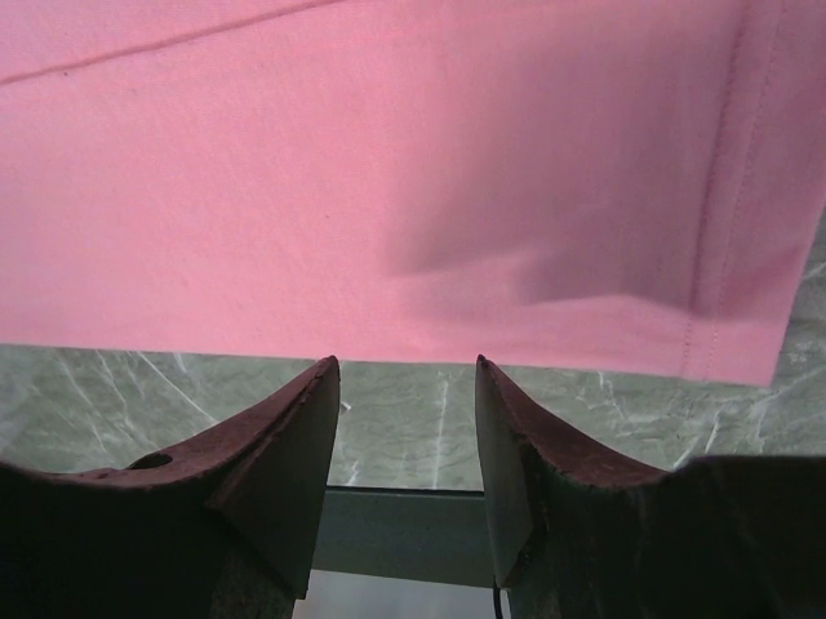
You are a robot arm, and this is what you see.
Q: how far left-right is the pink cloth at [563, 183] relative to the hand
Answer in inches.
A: 1.7 in to the right or so.
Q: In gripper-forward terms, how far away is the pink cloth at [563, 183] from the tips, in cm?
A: The pink cloth at [563, 183] is 3.2 cm ahead.
